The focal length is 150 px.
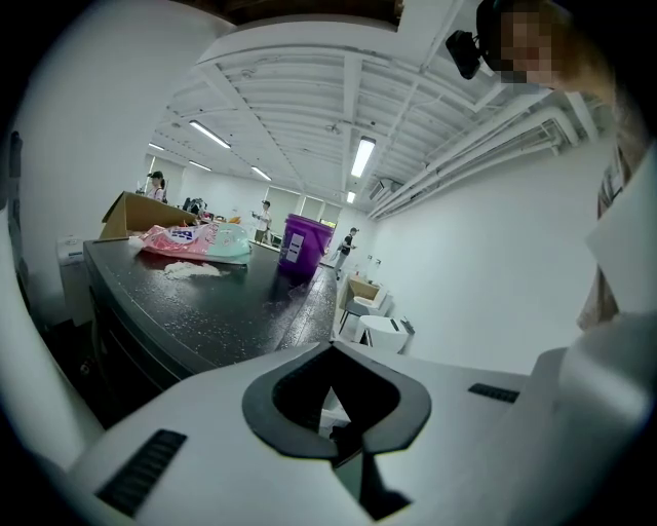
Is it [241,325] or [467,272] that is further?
[467,272]

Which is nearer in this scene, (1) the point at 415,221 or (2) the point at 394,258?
(1) the point at 415,221

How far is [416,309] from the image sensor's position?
186.9 centimetres

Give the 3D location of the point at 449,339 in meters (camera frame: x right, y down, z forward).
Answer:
(1.167, 0.713, 1.186)

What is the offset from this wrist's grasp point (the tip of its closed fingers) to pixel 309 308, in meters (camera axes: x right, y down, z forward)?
(-0.041, 0.026, 0.168)

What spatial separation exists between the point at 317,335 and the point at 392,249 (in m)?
3.44

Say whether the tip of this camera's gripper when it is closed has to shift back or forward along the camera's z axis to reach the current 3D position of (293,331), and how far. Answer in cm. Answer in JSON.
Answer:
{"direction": "forward", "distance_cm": 8.9}

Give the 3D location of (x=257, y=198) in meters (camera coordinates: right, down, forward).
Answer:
(-2.096, -1.989, 4.203)

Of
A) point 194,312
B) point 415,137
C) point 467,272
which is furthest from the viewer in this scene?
point 415,137

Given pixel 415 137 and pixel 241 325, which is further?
pixel 415 137

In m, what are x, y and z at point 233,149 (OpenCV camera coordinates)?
(-2.528, -3.127, 3.237)

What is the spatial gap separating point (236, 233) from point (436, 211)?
2639mm

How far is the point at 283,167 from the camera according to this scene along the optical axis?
3.90 meters

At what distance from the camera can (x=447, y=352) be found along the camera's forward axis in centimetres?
114.2

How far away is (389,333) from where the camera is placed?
5.476 feet

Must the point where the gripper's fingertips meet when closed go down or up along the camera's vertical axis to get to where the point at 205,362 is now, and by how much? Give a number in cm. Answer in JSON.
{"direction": "down", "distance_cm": 3.3}

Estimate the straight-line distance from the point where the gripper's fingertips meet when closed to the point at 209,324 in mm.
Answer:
150

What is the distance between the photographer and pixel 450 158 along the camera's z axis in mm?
1178

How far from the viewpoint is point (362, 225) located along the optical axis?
4.38 metres

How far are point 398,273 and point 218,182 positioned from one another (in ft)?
18.98

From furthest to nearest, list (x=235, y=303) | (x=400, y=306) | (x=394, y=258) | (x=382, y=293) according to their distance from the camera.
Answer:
(x=394, y=258) → (x=382, y=293) → (x=400, y=306) → (x=235, y=303)

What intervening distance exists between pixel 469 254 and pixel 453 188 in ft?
3.63

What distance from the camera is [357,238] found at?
14.460 feet

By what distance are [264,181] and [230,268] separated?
4921 millimetres

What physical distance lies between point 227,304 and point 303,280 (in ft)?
0.79

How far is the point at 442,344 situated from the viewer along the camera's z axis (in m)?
1.23

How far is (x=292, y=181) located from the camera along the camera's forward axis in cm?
423.5
